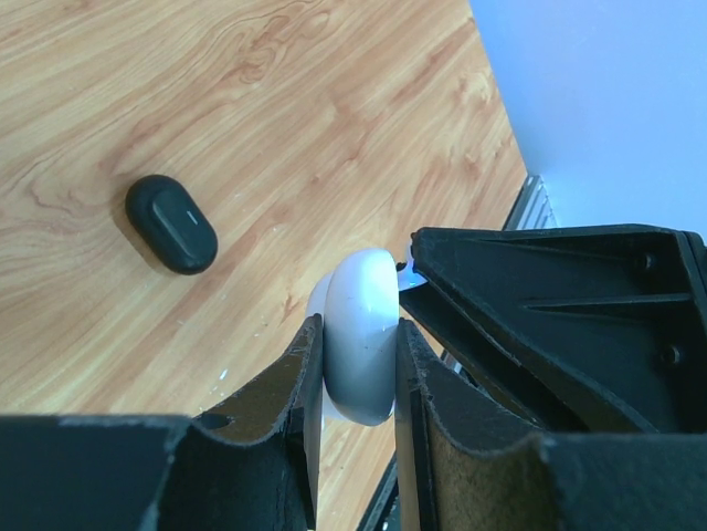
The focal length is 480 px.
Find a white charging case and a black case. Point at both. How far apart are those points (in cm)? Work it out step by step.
White charging case: at (362, 332), depth ≈ 13.2 cm
Black case: at (171, 224), depth ≈ 28.6 cm
Difference in the image plane ≈ 12.4 cm
Depth difference = 28.6 − 13.2 = 15.4 cm
Total distance = √(difference in the image plane² + depth difference²) = √(12.4² + 15.4²) = 19.8 cm
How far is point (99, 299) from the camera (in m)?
0.28
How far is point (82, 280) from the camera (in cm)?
26.7
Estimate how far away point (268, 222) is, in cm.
37.1
